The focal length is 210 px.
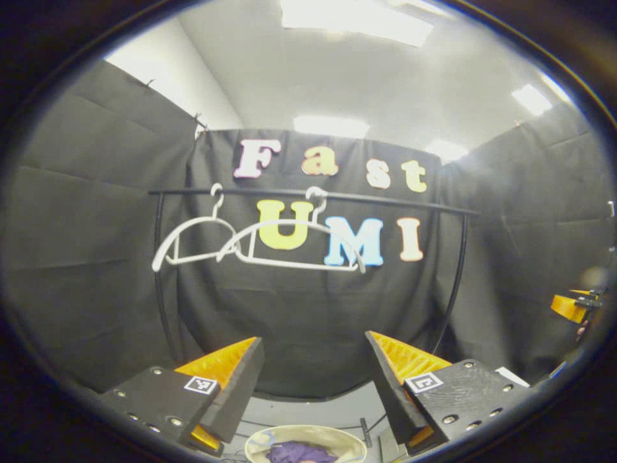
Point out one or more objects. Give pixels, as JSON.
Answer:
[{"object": "cream laundry hamper", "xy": [339, 439]}, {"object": "purple clothes", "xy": [297, 453]}, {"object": "black rail", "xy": [384, 200]}]

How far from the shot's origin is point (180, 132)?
3.467ft

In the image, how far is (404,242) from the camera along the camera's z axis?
1136 mm

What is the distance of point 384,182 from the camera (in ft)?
3.923

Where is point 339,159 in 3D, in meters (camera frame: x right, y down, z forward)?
(0.201, -0.535, 1.264)

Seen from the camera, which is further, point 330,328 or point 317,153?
point 317,153

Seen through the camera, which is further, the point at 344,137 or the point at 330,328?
the point at 344,137

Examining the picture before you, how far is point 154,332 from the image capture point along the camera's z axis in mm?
780

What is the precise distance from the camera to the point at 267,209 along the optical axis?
1.177 m

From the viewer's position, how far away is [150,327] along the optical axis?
767mm

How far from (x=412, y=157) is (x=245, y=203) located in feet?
4.024

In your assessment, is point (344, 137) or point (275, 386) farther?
point (344, 137)

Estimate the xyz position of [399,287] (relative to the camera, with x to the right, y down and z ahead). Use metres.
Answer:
(0.544, 0.375, 1.100)

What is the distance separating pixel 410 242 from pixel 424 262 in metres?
0.199

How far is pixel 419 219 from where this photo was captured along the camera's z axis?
1.161m

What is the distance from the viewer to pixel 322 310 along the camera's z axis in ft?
3.479

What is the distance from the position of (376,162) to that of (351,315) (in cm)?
108.2

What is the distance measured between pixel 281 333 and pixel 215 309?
42.7 cm
